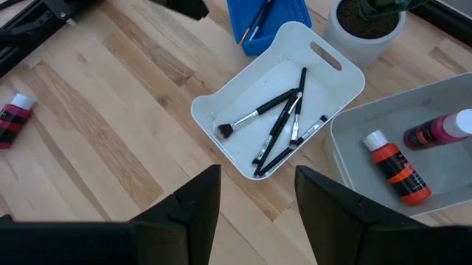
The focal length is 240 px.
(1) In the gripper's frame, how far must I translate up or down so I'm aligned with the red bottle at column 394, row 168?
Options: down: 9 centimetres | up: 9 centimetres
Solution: down: 9 centimetres
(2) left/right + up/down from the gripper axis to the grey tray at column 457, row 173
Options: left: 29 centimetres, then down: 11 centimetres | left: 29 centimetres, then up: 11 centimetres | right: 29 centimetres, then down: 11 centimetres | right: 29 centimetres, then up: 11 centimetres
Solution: right: 29 centimetres, then down: 11 centimetres
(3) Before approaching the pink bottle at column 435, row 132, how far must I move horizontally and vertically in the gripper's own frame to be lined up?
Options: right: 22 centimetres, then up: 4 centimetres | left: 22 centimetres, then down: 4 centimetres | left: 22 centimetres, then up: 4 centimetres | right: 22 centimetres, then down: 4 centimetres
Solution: right: 22 centimetres, then down: 4 centimetres
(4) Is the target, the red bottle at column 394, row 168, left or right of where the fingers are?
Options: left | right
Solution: right
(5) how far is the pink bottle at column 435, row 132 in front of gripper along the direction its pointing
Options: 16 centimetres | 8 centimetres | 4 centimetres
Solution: 16 centimetres
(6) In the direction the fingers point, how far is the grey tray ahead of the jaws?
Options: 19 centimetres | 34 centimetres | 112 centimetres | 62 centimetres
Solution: 19 centimetres
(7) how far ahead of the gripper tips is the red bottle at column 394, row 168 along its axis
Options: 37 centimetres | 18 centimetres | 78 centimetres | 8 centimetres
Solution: 18 centimetres
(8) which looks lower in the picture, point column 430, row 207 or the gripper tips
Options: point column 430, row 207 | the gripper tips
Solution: point column 430, row 207
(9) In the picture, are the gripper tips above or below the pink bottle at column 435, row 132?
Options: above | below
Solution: below
